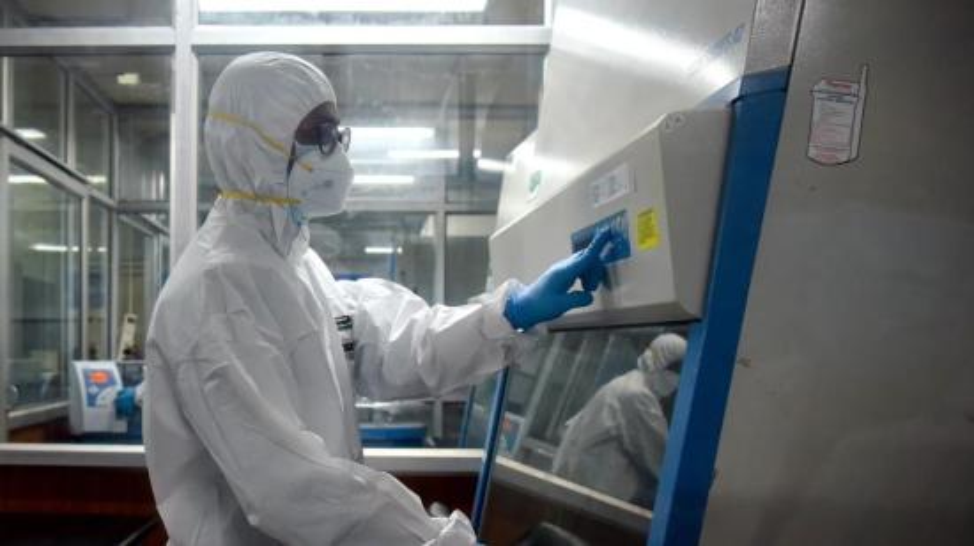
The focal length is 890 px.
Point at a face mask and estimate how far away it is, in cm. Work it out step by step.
Position in the image: (321, 181)
Edges: (316, 146), (321, 217)
Apparent size = sqrt((321 - 316)^2 + (217 - 146)^2) = 71 px
Real size: about 11.3 cm
Distance from the camera = focal length * real size / apparent size = 890 * 11.3 / 71 = 141.6 cm
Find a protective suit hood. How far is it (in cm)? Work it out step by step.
Position in the image: (261, 140)
Edges: (262, 54), (268, 241)
Apparent size = sqrt((268 - 262)^2 + (241 - 54)^2) = 187 px
Real size: about 28.2 cm
Distance from the camera = focal length * real size / apparent size = 890 * 28.2 / 187 = 134.2 cm
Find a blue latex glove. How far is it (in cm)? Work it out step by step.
Position in the image: (560, 286)
Edges: (510, 323), (617, 240)
Apparent size = sqrt((617 - 510)^2 + (323 - 240)^2) = 135 px
Real size: about 19.1 cm
Distance from the camera = focal length * real size / apparent size = 890 * 19.1 / 135 = 125.9 cm
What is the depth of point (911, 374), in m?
1.001
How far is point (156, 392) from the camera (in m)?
1.260
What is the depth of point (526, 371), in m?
1.780
